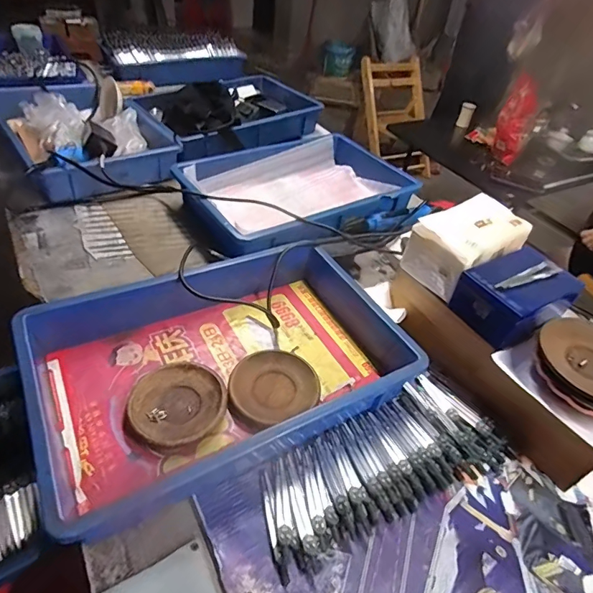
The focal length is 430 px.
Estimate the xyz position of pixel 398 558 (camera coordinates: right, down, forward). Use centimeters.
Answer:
(10.3, 26.6, 43.3)

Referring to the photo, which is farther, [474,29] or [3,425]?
[474,29]

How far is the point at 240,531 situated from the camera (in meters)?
0.43

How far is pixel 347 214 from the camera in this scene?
2.585ft

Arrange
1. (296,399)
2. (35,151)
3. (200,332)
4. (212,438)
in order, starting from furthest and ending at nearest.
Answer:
(35,151) > (200,332) > (296,399) > (212,438)

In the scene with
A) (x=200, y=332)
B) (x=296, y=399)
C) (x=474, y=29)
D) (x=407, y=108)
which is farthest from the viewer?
(x=407, y=108)

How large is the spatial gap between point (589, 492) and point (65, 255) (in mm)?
815

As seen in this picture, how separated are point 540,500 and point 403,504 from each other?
0.17m

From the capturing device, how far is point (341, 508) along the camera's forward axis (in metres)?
0.44

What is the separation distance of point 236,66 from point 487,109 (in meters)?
1.21

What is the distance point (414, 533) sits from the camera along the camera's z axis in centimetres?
45.3

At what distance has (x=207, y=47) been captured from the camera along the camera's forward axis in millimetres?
1362

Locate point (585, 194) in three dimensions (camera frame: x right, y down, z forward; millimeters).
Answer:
(1420, -503, 2095)

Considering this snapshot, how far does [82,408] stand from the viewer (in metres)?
0.50

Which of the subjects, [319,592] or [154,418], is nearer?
[319,592]

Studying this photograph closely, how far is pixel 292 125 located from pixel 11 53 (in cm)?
79.5

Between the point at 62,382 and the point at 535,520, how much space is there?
57.6 centimetres

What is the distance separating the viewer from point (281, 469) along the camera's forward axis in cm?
48.3

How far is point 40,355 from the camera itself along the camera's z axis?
53.6 centimetres

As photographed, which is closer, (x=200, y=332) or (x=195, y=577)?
(x=195, y=577)

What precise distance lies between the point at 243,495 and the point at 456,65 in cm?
220.9

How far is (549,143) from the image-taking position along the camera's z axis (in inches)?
56.47

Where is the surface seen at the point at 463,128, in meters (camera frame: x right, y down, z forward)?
(0.629, -0.632, 1.606)
